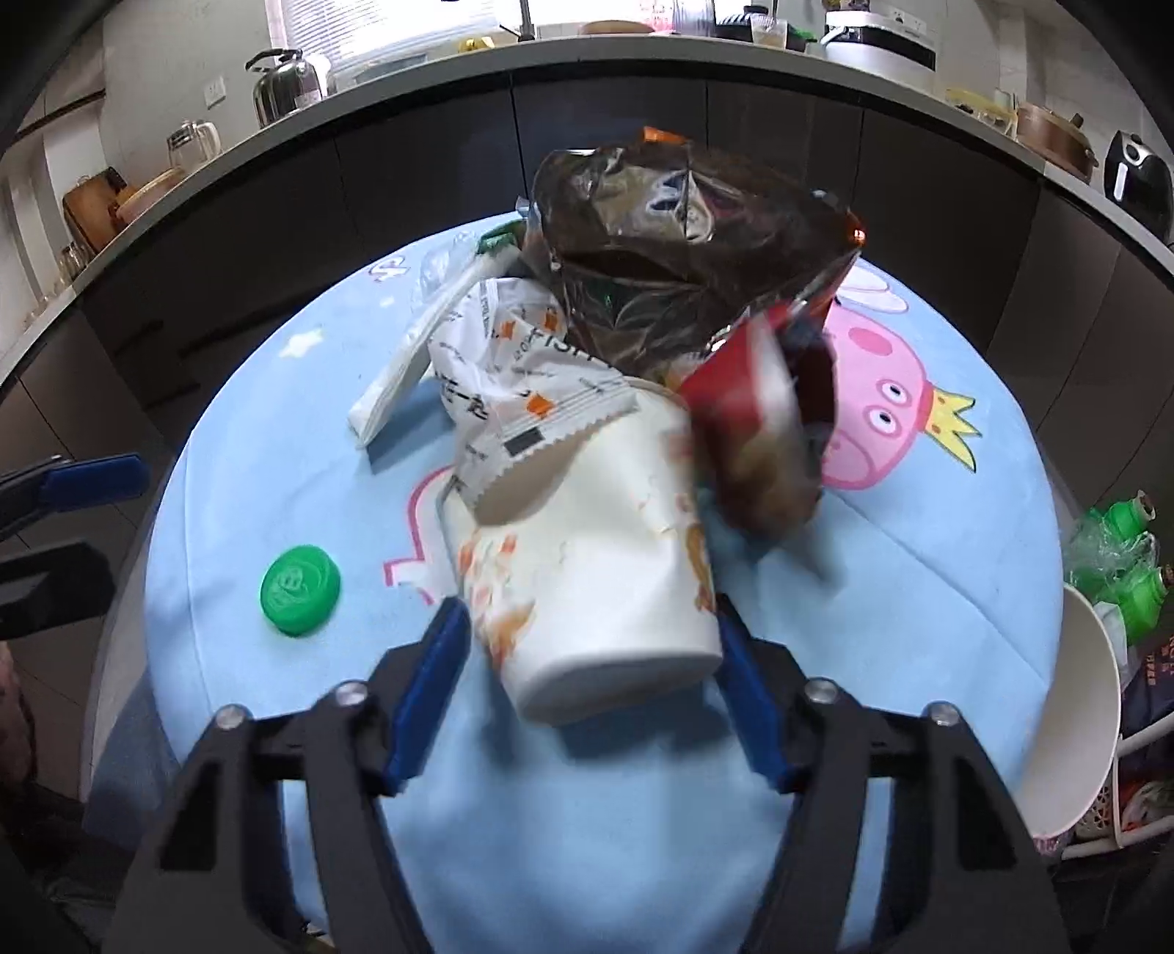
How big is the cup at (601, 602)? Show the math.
True size ~ 6.7 cm
Endpoints: (556, 444), (631, 703)
Size in pixels = sqrt((631 - 556)**2 + (703 - 444)**2) = 270 px
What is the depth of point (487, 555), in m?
0.116
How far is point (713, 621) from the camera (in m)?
0.096
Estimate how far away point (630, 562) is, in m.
0.097
